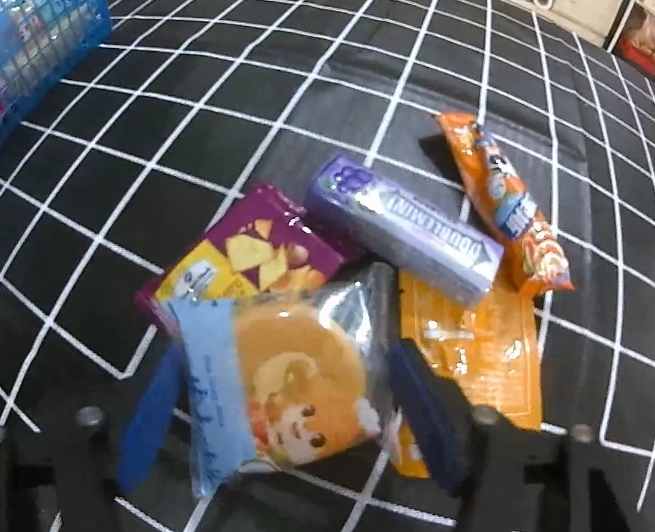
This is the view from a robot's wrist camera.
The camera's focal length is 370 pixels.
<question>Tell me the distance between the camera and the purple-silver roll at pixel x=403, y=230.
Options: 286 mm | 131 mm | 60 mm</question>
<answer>131 mm</answer>
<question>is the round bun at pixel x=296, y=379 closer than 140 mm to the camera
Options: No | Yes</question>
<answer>Yes</answer>
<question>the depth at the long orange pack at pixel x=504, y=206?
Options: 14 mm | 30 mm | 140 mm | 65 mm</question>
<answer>140 mm</answer>
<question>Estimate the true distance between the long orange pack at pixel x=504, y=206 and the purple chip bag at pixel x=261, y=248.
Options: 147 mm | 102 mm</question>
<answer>102 mm</answer>
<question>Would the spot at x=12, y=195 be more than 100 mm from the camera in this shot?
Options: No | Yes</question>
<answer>Yes</answer>
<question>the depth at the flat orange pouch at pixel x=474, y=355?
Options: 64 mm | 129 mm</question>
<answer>129 mm</answer>
